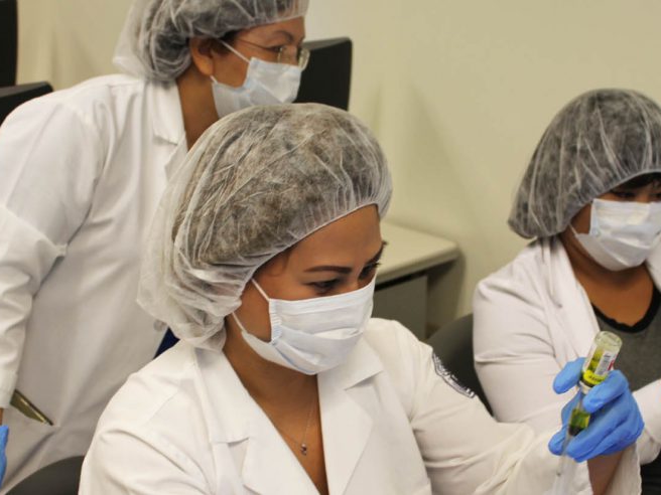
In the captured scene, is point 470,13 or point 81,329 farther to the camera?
point 470,13

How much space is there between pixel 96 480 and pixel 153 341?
26.1 inches

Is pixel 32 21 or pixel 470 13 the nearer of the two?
pixel 470 13

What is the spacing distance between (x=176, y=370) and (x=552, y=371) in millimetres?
710

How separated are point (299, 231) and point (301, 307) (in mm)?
104

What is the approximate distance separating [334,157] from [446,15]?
130cm

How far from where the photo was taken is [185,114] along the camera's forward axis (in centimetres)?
176

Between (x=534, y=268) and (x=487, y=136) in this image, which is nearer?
(x=534, y=268)

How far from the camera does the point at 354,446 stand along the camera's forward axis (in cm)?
120

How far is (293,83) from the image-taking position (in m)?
1.75

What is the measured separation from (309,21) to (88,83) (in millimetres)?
1154

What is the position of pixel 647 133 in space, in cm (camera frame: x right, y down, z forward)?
(58, -21, 152)

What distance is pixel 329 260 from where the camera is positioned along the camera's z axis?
1.11 meters

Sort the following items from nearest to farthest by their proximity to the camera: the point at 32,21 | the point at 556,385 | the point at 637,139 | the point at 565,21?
the point at 556,385
the point at 637,139
the point at 565,21
the point at 32,21

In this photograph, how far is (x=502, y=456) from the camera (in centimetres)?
124

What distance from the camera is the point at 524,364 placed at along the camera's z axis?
5.03 ft

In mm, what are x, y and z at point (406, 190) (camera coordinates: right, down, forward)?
(231, -173, 2560)

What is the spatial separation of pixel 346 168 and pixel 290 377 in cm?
33

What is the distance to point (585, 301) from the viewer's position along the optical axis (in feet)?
5.26

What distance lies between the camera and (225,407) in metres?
1.15

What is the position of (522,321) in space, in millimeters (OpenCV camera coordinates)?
(363, 140, 1581)

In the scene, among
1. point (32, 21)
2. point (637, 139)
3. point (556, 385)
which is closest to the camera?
point (556, 385)

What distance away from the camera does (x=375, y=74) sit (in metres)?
2.51
